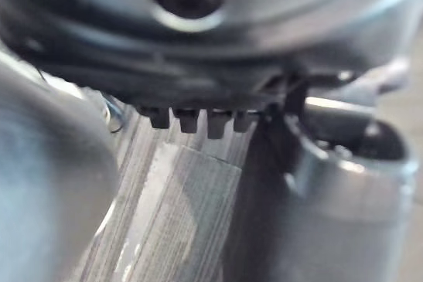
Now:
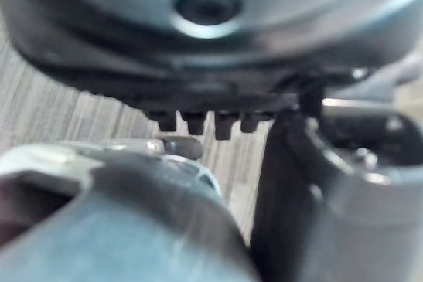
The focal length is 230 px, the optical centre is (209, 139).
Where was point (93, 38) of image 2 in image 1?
moved
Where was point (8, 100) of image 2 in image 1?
out of view
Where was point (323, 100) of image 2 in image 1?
moved
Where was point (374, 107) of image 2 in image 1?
moved
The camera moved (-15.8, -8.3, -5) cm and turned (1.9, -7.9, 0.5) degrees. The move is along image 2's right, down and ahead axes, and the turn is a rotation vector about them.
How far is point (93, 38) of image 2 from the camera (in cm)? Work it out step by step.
In image 1: it moved, so can't triangulate
Depth by eye ≈ 5.0 cm
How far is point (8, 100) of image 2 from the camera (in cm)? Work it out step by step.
In image 1: out of view, so can't triangulate
Depth by eye ≈ 55.9 cm
